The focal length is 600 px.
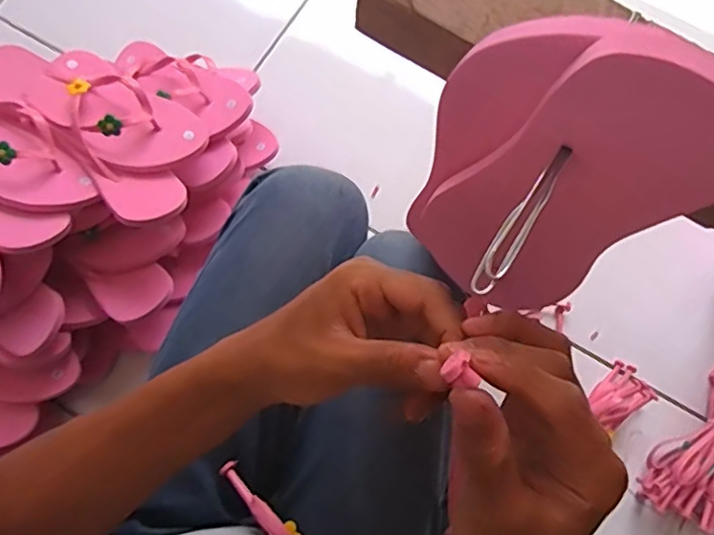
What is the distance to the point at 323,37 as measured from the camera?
0.888 m

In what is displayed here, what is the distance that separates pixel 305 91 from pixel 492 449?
30.32 inches

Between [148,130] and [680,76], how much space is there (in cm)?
55.0

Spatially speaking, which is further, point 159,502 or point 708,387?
point 708,387

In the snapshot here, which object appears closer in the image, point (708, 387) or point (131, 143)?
point (131, 143)

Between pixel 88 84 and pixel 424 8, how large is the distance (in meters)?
0.481

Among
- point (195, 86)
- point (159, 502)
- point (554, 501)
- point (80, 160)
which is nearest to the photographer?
point (554, 501)

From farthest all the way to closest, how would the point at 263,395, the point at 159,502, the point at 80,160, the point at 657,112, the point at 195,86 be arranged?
the point at 195,86
the point at 80,160
the point at 159,502
the point at 263,395
the point at 657,112

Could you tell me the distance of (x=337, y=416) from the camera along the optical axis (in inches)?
18.20

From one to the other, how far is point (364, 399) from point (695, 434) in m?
0.509

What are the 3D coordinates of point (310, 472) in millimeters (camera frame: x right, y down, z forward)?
(-35, 157, 478)

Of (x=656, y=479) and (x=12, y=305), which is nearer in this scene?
(x=12, y=305)

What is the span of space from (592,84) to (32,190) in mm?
555

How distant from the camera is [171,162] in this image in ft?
2.058

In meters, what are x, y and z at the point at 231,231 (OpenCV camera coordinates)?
(-0.104, -0.032, 0.506)

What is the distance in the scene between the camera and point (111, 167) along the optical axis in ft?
1.995

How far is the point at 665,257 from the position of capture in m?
0.809

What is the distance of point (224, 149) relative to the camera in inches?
26.42

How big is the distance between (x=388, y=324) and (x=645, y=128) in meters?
0.146

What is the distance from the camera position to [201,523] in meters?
0.482

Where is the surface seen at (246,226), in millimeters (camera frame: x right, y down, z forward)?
(-90, -36, 496)

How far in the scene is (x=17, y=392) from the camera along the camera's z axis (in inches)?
27.23

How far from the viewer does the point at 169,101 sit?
2.135 ft
